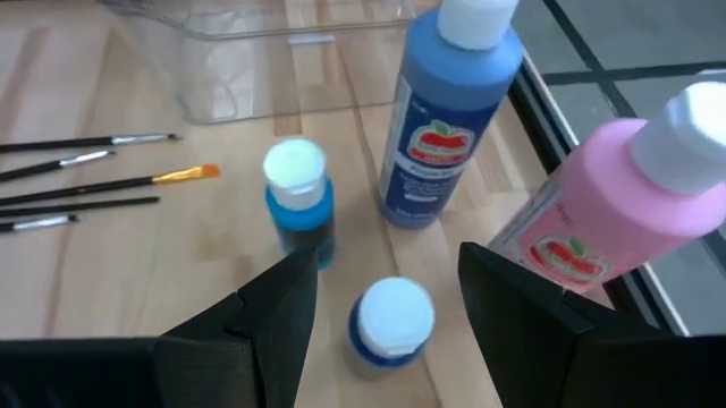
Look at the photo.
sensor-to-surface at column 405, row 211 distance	24 centimetres
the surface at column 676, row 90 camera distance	158 centimetres
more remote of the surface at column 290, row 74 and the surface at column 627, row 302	The surface at column 290, row 74
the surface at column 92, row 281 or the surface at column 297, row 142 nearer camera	The surface at column 297, row 142
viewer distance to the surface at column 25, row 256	24 centimetres
